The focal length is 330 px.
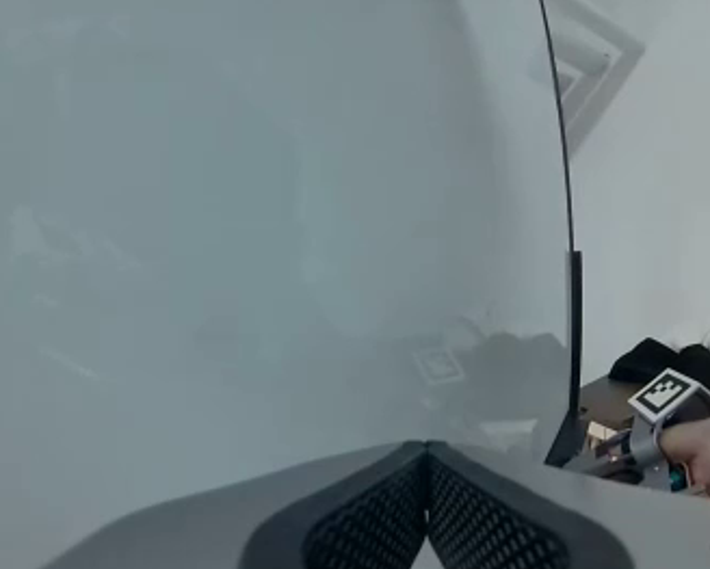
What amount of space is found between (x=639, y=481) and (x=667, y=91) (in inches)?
62.53

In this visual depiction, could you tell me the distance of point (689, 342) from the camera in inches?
27.75

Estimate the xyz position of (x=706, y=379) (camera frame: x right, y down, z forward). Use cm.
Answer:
(97.3, 27.7, 57.8)

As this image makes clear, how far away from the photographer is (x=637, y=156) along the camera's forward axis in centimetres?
107.1

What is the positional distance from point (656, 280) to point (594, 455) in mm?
1297

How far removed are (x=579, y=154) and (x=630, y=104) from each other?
367 millimetres

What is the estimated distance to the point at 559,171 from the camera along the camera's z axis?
485 mm

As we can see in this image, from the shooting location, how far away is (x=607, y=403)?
0.68 metres

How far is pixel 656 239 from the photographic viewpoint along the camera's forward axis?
3.392 ft

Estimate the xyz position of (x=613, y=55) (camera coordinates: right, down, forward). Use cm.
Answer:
(113.3, -108.2, 101.9)

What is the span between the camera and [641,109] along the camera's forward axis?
1.00m

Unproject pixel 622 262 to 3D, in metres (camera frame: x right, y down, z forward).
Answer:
(1.234, -0.106, 1.208)

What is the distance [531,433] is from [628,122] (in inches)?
61.11

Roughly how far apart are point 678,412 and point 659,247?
1.29 meters

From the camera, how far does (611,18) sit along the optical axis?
2.747 ft

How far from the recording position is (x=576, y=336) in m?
0.55

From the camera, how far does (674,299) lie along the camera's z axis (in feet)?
3.20
